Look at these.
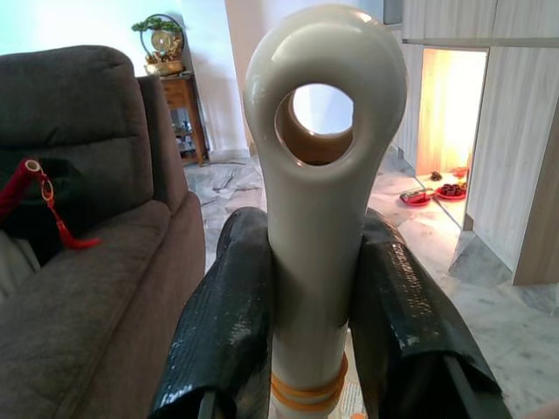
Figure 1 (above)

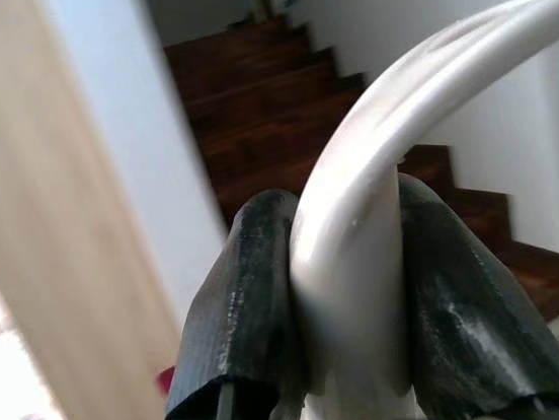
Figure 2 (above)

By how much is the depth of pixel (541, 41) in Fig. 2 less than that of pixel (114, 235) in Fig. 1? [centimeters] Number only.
77.8
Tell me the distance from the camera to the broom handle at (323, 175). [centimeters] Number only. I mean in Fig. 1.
6.4
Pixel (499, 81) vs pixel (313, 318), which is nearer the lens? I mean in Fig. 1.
pixel (313, 318)
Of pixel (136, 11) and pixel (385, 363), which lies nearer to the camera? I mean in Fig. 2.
pixel (385, 363)
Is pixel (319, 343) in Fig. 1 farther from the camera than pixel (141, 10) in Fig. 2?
No.
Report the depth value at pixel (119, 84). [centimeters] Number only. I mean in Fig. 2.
78.0
